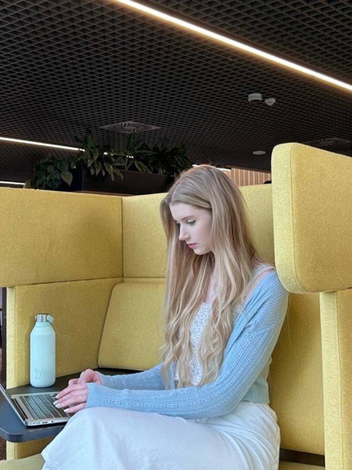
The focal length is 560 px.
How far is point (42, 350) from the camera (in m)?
1.806
